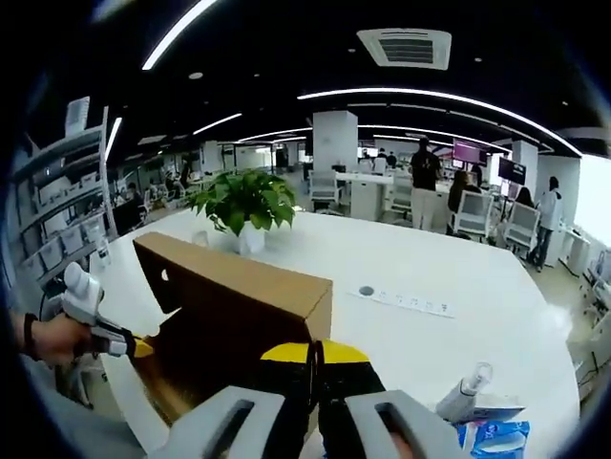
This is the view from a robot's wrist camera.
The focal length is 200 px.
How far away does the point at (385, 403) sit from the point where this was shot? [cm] It's about 4.9 centimeters away.
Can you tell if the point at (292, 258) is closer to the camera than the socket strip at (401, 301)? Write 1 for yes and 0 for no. 0
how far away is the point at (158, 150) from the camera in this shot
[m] The point at (158, 150) sits about 4.000 meters away.
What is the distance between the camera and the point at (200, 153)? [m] The depth is 5.025 meters.
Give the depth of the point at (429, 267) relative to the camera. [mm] Close to 597 millimeters.
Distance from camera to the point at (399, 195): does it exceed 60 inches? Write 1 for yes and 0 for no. 1
